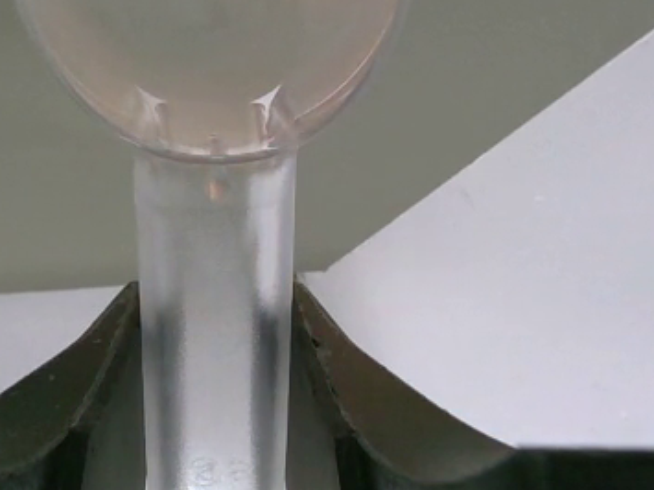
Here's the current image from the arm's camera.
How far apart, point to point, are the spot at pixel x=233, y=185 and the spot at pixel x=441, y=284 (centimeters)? Approx. 66.5 cm.
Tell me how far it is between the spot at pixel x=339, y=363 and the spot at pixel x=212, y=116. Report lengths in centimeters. Approx. 4.1 cm.
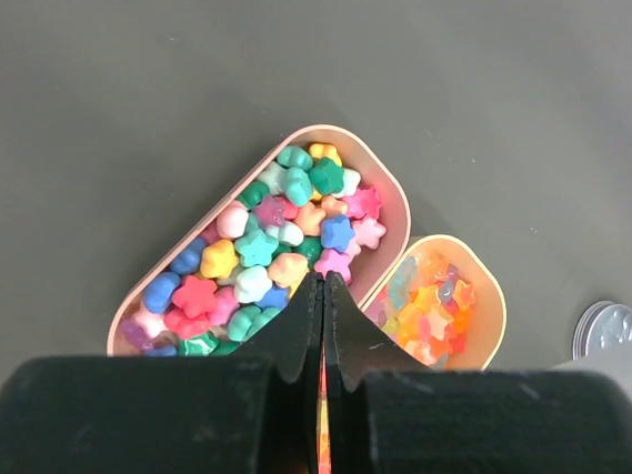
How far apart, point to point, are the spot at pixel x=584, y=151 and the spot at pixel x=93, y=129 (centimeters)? Approx. 41.0 cm.
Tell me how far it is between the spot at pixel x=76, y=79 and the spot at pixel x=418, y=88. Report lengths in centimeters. Approx. 23.3 cm.
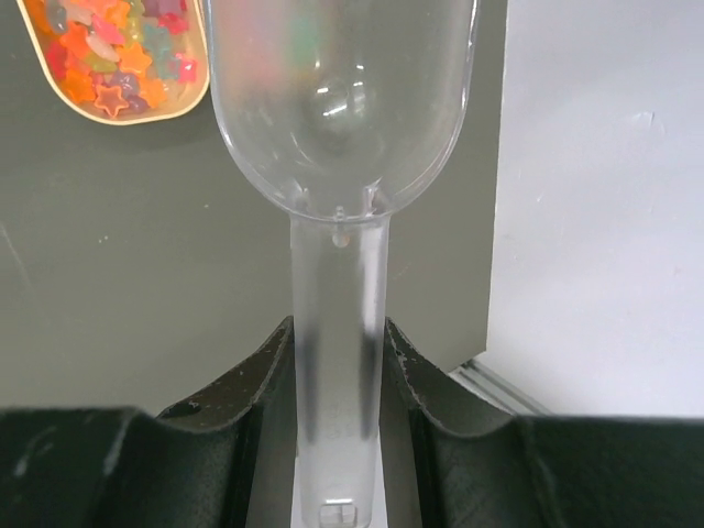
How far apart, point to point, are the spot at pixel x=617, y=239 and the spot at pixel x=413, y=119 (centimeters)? Approx. 45.4 cm.
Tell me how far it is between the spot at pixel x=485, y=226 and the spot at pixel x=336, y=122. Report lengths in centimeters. Approx. 52.7 cm.
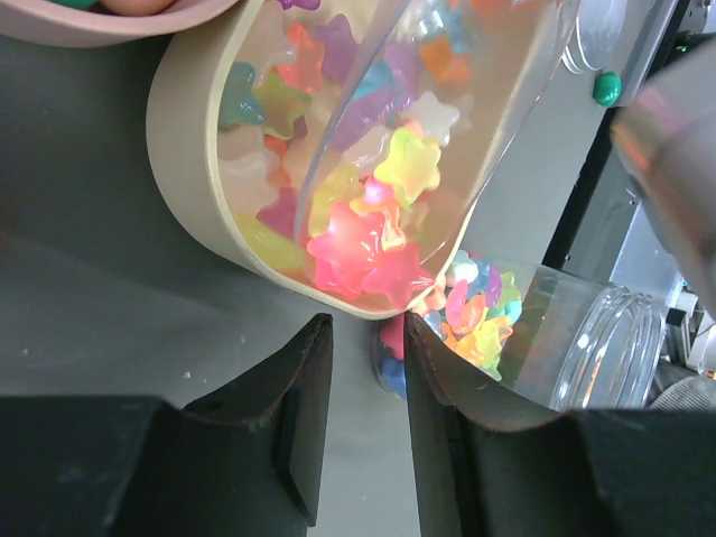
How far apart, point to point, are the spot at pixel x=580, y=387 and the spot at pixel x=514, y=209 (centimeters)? Approx. 15.6 cm.
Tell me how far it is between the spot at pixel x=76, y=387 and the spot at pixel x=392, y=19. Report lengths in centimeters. Approx. 15.5 cm.
